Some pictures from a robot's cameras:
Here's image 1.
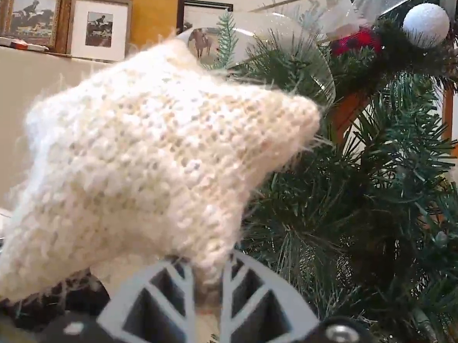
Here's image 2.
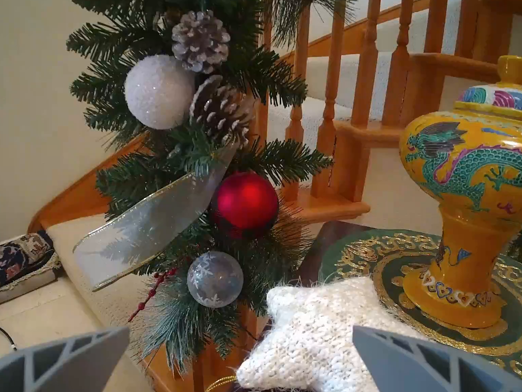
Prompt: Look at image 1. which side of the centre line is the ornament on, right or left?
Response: right

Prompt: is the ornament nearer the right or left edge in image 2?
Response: left

